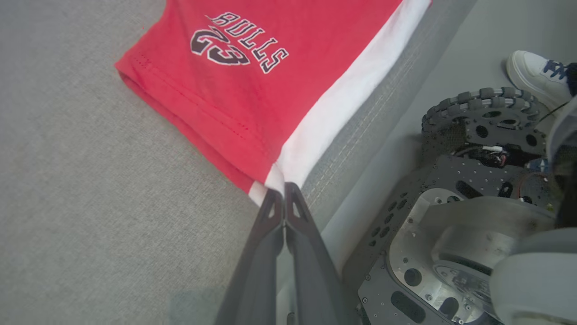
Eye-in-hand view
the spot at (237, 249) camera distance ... 14 cm
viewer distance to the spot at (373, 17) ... 17 cm
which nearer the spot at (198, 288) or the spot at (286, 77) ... The spot at (198, 288)
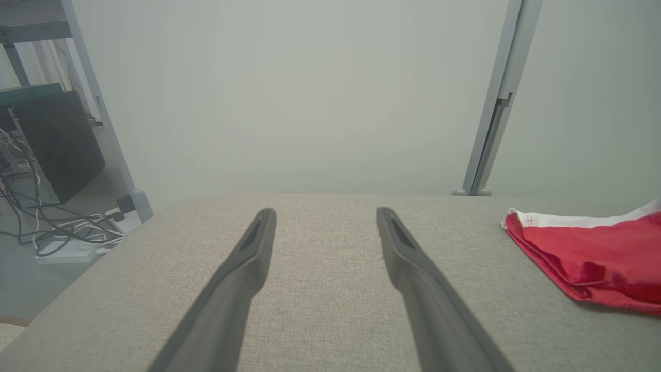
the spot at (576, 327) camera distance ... 20 cm
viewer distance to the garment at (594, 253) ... 25 cm
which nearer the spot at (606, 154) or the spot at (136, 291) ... The spot at (136, 291)
